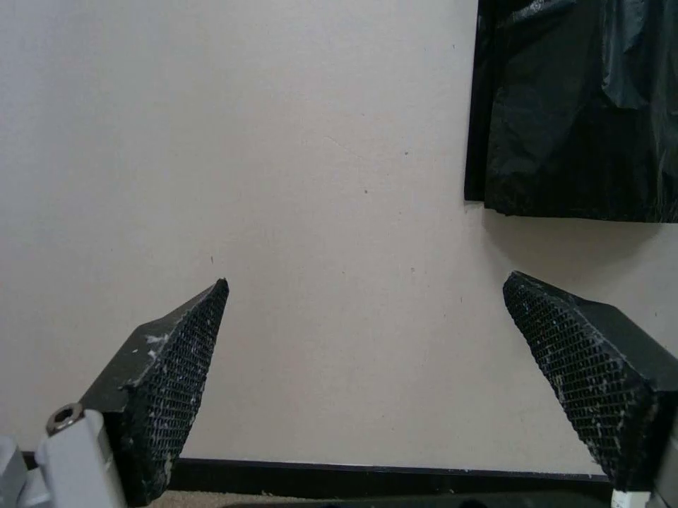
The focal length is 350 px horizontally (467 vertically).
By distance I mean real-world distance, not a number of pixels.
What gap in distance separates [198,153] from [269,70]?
6.06 inches

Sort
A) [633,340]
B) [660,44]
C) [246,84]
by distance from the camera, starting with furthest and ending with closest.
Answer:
[246,84] → [660,44] → [633,340]

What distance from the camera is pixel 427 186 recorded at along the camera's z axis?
0.521 meters

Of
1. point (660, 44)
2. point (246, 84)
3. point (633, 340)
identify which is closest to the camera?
point (633, 340)

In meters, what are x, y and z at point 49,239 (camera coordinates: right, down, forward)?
(-0.524, -0.025, 0.615)

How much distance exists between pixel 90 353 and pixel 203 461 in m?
0.266

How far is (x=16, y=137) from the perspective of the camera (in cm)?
58.6

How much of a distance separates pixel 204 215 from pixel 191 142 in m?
0.091

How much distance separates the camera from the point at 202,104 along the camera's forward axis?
541 millimetres

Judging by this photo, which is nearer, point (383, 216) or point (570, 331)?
point (570, 331)

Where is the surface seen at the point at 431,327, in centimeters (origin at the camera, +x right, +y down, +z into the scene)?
(15.3, 8.4, 55.9)

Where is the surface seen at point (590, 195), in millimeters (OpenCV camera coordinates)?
(314, -58, 423)

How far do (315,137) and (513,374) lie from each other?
42.7cm

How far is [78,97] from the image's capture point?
1.844ft

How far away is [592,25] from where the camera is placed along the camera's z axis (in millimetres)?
387

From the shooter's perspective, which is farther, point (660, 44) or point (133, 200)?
point (133, 200)

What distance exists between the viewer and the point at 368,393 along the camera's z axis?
595 millimetres

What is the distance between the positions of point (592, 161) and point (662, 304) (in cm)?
24.8

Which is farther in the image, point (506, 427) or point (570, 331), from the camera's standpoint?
point (506, 427)

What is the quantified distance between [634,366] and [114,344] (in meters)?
0.754

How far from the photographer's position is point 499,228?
1.702 feet

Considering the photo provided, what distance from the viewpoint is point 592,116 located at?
0.394 m

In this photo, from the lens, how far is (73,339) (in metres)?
0.649
